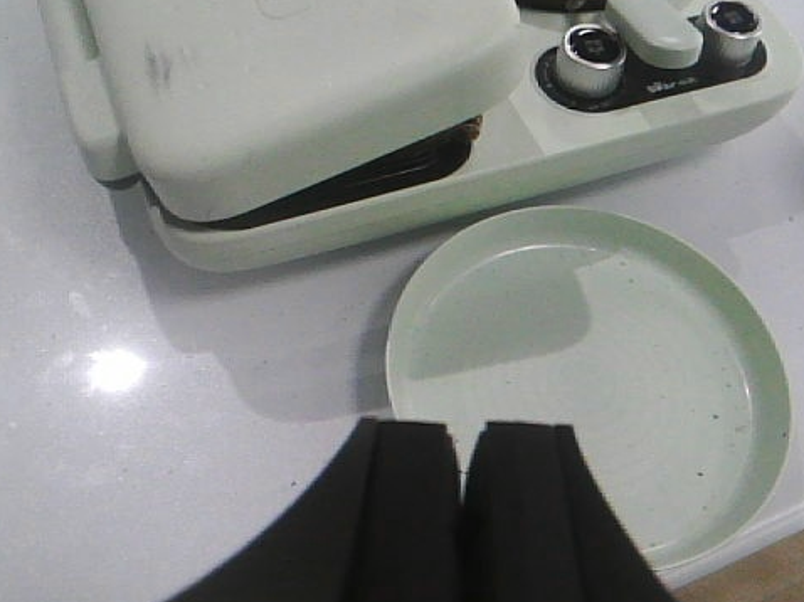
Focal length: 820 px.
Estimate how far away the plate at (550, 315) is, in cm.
36.8
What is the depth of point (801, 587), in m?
1.122
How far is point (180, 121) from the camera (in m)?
0.317
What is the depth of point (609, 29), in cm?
41.3
